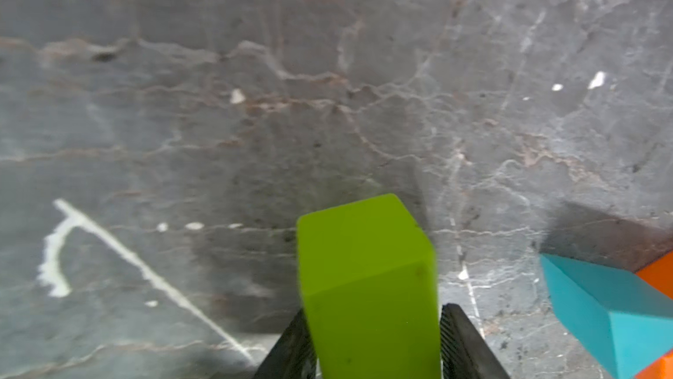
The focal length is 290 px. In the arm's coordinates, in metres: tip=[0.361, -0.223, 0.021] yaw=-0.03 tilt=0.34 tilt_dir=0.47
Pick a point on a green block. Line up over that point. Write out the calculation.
Green block: at (398, 360)
Spot straight below the gripper: (379, 329)
Error right in the picture: about -0.001 m
Error up in the picture: about 0.012 m, ignoring height (the point only appears below the landing spot because of the viewpoint)
Picture right, in the arm's axes = (cos(yaw), sin(yaw)) = (cos(-0.03), sin(-0.03)) = (1.000, -0.030)
Picture up, in the arm's axes = (-sin(yaw), cos(yaw)) = (0.030, 1.000)
Move = error right * picture right + error up * picture up = -0.001 * (1.000, -0.030) + 0.012 * (0.030, 1.000) = (-0.001, 0.012) m
Goal = tip + move = (0.361, -0.223) + (-0.001, 0.012) = (0.360, -0.211) m
Distance to move = sqrt((-0.001)^2 + 0.012^2) = 0.012 m
Already lined up (within 0.02 m)? 0.012 < 0.02, so yes
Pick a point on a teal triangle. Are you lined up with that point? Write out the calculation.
Teal triangle: at (620, 316)
Spot straight below the gripper: (379, 329)
Error right in the picture: about 0.071 m
Error up in the picture: about 0.006 m
Picture right, in the arm's axes = (cos(yaw), sin(yaw)) = (cos(-0.03), sin(-0.03)) = (1.000, -0.030)
Picture up, in the arm's axes = (-sin(yaw), cos(yaw)) = (0.030, 1.000)
Move = error right * picture right + error up * picture up = 0.071 * (1.000, -0.030) + 0.006 * (0.030, 1.000) = (0.071, 0.004) m
Goal = tip + move = (0.361, -0.223) + (0.071, 0.004) = (0.432, -0.219) m
Distance to move = sqrt(0.071^2 + 0.004^2) = 0.071 m
Lined up (within 0.02 m)? 0.071 >= 0.02, so no
